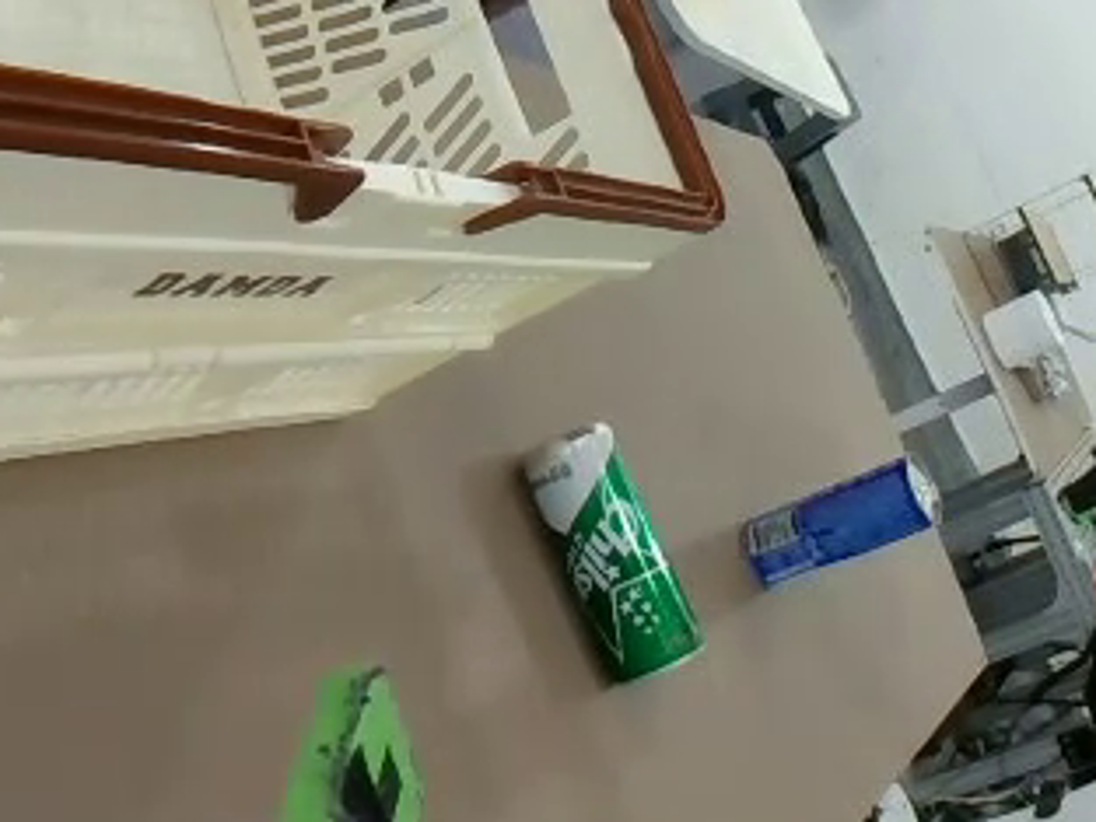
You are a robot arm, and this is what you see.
(1) If the green can @ x=628, y=592 stays put, which way does the blue can @ x=884, y=505 go to reach it, right or left?
Solution: Left
(2) Is the green can @ x=628, y=592 more than 9 cm wide from edge to edge?
Solution: No
